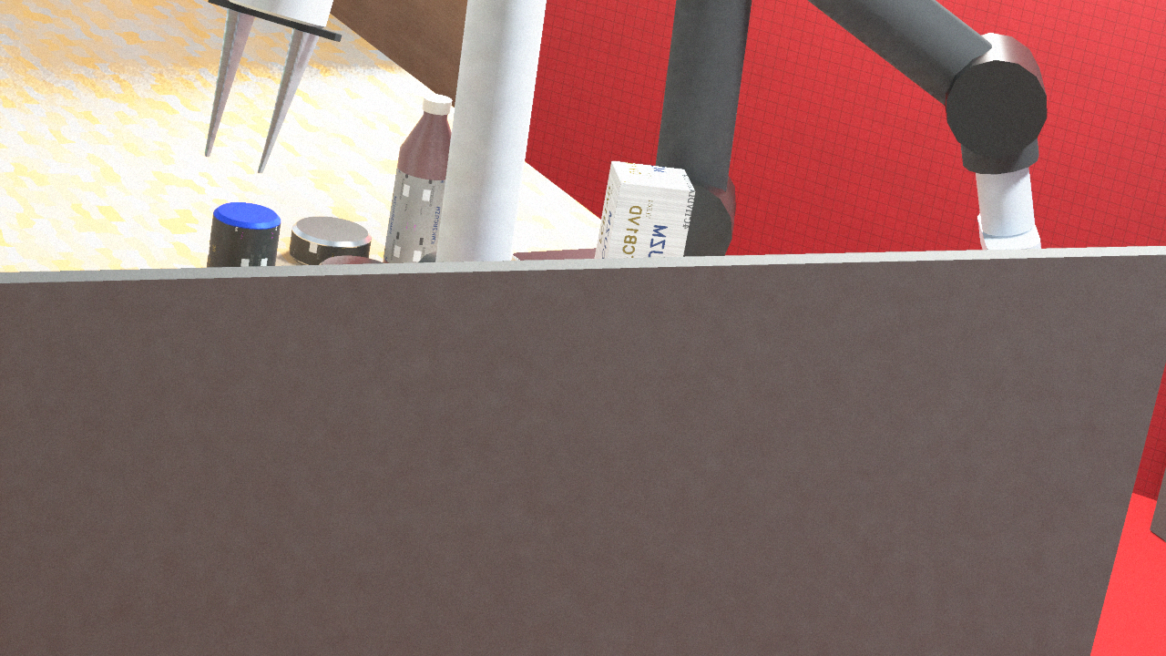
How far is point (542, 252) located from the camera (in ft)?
10.171

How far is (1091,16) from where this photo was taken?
488.6 centimetres

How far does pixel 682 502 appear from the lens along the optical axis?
2.241 metres

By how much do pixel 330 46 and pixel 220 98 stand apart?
153.3 centimetres

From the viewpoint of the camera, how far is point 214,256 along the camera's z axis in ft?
8.908

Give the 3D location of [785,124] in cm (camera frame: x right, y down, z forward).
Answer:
(37.6, -37.8, 520.1)

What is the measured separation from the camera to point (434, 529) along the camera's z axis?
213.6cm

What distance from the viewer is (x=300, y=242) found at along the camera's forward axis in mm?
2953

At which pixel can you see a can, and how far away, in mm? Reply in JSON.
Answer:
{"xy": [327, 240], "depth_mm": 2944}

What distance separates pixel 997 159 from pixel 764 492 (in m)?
0.635

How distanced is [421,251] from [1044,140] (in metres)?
2.272

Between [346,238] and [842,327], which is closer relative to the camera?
[842,327]

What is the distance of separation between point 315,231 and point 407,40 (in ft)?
3.392

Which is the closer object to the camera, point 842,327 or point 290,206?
point 842,327

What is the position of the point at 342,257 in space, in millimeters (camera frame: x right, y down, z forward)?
(-250, -73, 2903)

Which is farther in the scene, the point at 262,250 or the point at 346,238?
the point at 346,238

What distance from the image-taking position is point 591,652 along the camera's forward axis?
2.258 m

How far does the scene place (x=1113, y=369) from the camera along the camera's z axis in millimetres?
2408
